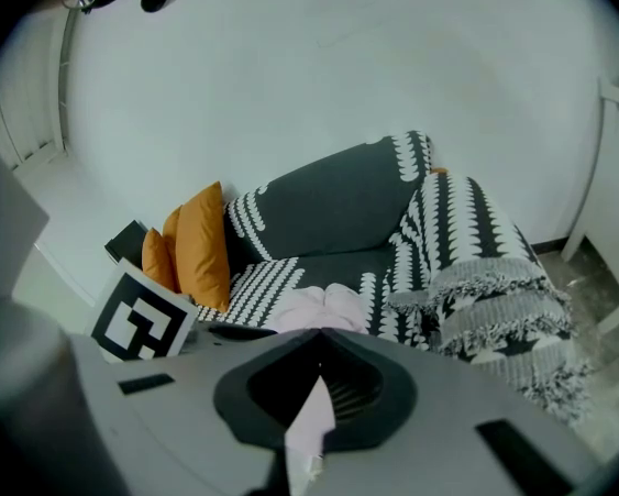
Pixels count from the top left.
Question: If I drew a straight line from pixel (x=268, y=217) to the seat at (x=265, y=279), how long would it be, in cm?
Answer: 25.1cm.

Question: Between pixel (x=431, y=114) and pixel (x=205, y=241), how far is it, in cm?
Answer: 86.6cm.

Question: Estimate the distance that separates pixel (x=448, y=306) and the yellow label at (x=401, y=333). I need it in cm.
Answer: Yellow label not found.

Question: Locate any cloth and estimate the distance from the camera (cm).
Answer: (x=321, y=308), 33.0cm

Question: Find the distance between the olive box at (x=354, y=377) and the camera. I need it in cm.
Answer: No olive box in view.

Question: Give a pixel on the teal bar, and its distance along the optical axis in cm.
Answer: No teal bar in view.

